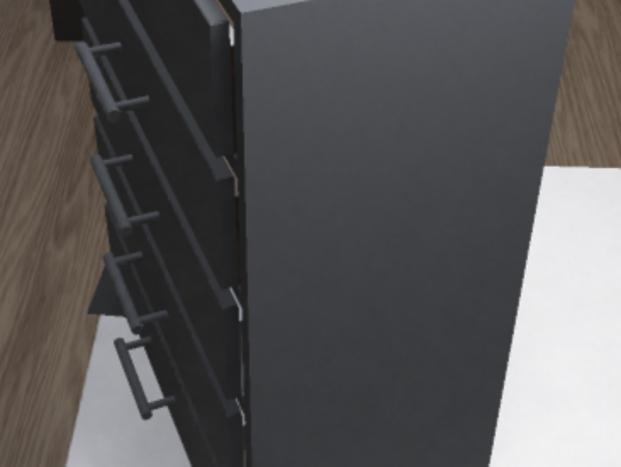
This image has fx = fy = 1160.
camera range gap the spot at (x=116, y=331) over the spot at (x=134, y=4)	422 millimetres.
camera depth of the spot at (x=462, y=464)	1023 millimetres.
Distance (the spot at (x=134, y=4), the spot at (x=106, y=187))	191 millimetres.
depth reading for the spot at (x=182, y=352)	1013 millimetres.
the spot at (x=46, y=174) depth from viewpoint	2653 millimetres.
